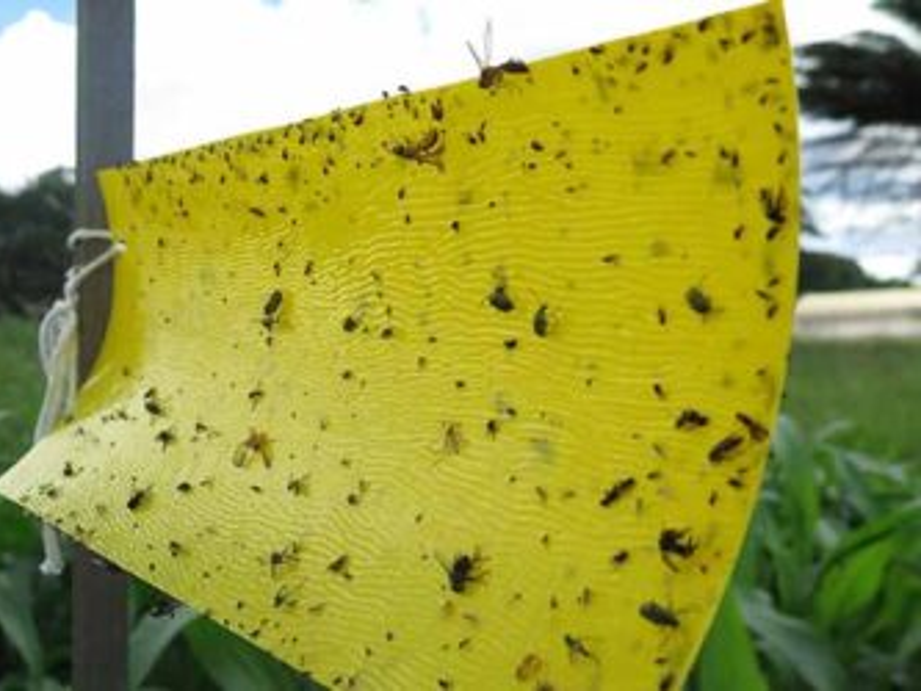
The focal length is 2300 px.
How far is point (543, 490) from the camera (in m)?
0.640
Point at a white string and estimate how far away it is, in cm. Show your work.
Pixel: (64, 366)
Endpoints: (40, 570), (81, 228)
Apparent span = sqrt((81 - 40)**2 + (570 - 228)**2) = 344 px
Actual span ~ 11.0 cm
Depth = focal length * actual span / apparent span = 2300 * 11.0 / 344 = 73.5 cm
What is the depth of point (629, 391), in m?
0.636
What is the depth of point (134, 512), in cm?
69.5
